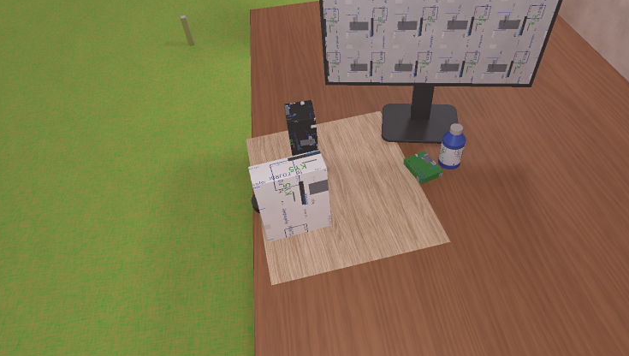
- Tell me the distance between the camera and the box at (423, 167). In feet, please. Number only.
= 3.7
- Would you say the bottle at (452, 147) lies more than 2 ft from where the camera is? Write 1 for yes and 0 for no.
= 1
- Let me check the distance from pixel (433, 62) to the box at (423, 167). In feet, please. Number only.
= 0.9
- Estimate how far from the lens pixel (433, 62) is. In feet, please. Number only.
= 3.6
